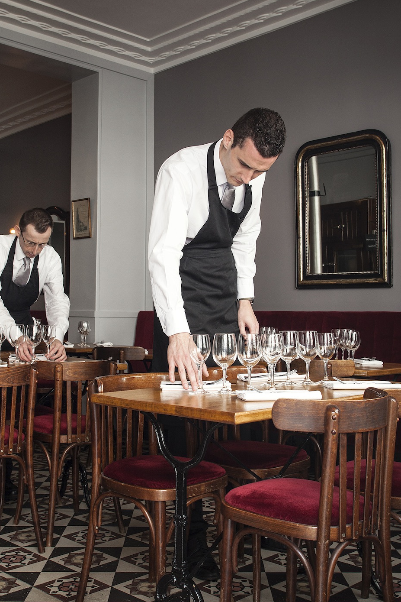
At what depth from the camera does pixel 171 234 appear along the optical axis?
2.31m

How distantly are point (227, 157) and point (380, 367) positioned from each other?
1.72 meters

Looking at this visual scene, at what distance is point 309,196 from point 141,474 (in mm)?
3640

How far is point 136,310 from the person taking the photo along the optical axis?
259 inches

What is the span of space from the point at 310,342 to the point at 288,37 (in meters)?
3.95

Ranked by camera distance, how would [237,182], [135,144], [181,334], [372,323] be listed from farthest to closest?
1. [135,144]
2. [372,323]
3. [237,182]
4. [181,334]

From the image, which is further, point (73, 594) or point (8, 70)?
point (8, 70)

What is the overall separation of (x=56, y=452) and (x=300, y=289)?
2927 mm

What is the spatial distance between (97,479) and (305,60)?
4.27 m

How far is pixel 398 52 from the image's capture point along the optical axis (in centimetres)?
473

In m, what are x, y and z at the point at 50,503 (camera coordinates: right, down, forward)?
(-0.70, 0.95, 2.97)

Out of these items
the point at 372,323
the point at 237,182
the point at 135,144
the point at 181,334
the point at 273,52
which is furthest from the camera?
the point at 135,144

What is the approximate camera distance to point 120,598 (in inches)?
91.9

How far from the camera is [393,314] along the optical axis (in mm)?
4598

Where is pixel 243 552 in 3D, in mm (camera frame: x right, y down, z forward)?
(185, 1087, 2772)

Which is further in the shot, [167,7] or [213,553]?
[167,7]

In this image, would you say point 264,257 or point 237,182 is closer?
point 237,182

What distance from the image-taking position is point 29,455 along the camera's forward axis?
2.85m

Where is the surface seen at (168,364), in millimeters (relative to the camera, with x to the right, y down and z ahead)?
(-107, 214, 2153)

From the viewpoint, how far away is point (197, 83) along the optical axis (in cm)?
622

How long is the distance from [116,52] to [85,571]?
17.7ft

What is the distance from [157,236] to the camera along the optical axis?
7.64 ft

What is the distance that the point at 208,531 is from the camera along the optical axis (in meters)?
3.12
